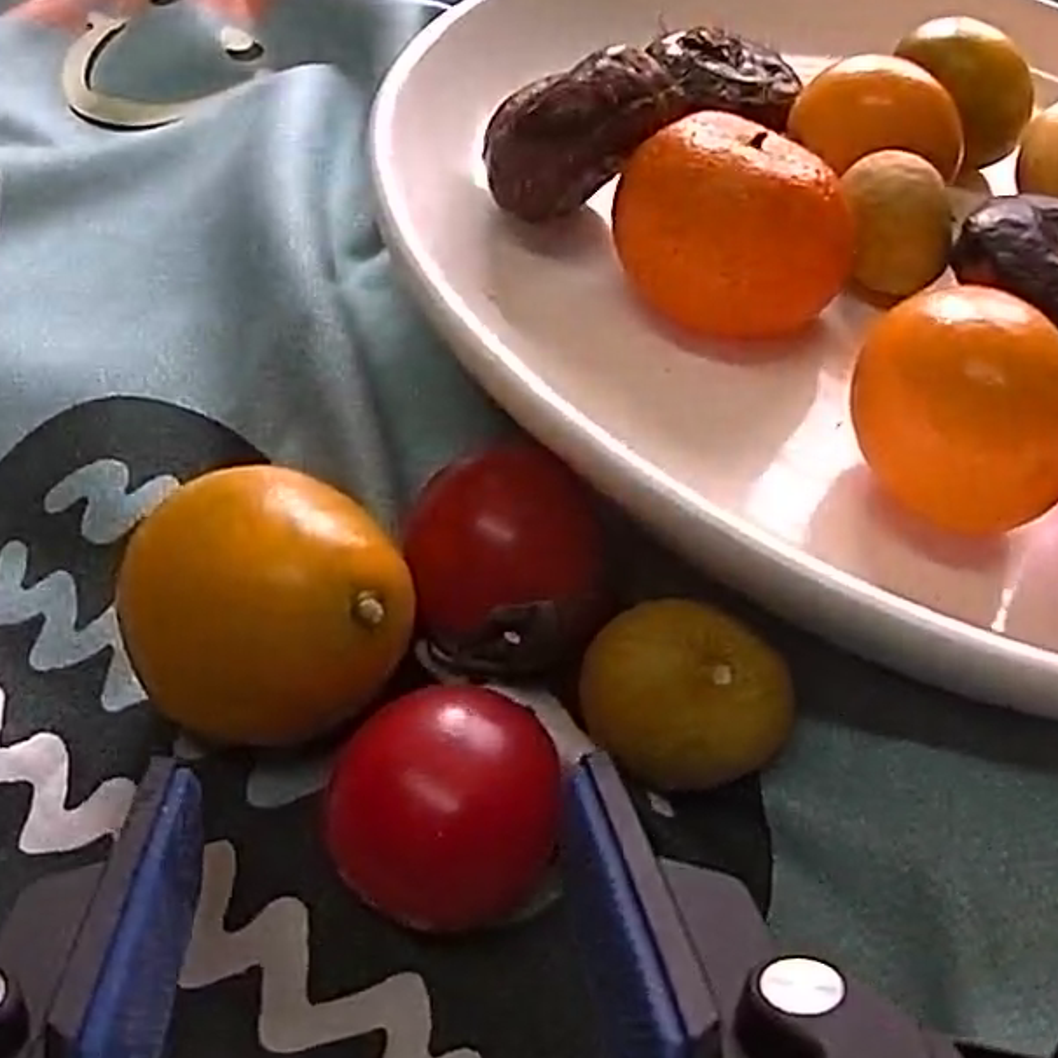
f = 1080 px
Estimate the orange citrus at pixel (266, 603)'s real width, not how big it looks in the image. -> About 1.6 in.
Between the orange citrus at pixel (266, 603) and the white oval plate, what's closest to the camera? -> The orange citrus.
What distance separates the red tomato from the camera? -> About 5.6 in.
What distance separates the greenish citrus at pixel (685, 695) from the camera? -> About 5.0 in.
